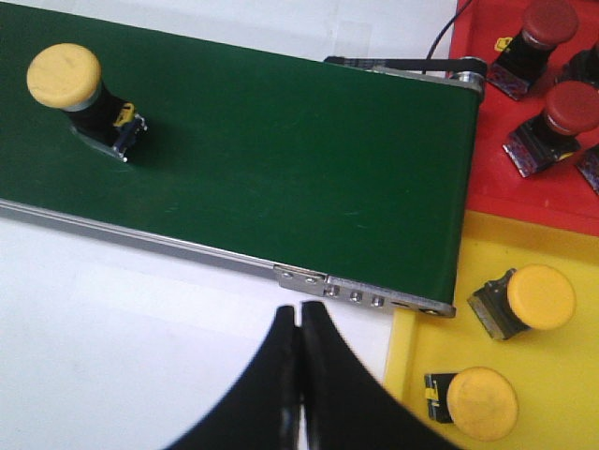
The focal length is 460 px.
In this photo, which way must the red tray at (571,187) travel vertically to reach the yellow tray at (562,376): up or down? down
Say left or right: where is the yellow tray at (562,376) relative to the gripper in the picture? right
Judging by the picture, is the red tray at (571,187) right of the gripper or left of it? right
